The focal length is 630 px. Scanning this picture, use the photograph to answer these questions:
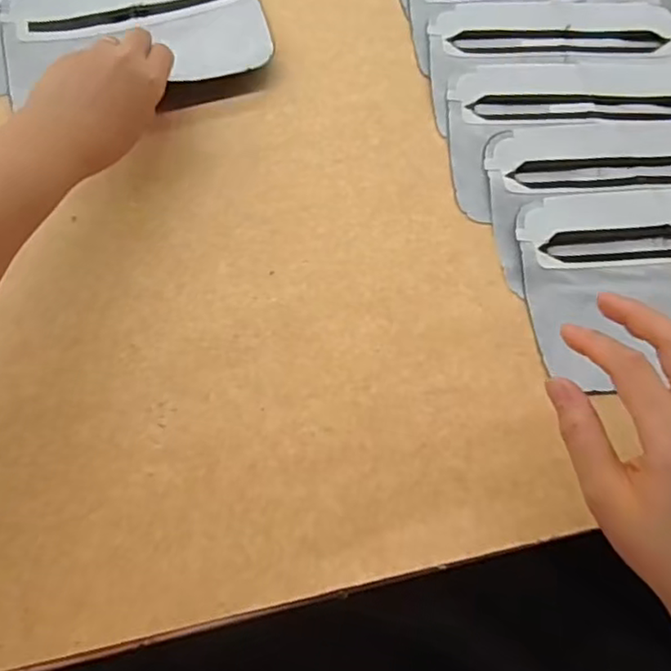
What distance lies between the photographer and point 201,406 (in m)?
0.374

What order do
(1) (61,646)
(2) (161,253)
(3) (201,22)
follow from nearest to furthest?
(1) (61,646)
(2) (161,253)
(3) (201,22)

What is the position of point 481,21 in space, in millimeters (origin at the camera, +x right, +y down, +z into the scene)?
(113, -244, 464)

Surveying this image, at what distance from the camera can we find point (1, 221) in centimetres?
30.4

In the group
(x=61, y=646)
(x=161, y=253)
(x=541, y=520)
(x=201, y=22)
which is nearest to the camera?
(x=61, y=646)

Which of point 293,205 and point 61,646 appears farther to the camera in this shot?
point 293,205

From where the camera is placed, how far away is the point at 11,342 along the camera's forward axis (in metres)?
0.379

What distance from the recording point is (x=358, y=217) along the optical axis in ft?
1.371

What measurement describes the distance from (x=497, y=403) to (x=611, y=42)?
297mm

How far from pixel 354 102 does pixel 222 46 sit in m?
0.107

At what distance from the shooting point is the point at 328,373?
1.261 ft

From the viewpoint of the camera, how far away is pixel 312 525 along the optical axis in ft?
1.176

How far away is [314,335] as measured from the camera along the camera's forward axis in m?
0.391

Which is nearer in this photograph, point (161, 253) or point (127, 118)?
point (127, 118)

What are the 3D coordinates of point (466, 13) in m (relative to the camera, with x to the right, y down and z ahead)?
(0.101, -0.252, 0.465)

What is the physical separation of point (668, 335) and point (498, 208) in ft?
0.499

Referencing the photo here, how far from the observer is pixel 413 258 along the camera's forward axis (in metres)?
0.410

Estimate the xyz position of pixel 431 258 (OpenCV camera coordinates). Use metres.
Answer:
(0.061, -0.052, 0.411)

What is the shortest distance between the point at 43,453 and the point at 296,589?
15.9 centimetres

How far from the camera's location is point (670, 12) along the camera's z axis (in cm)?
46.4

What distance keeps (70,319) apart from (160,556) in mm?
150

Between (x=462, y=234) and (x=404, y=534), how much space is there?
0.188m

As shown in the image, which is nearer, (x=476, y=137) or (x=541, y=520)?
(x=541, y=520)
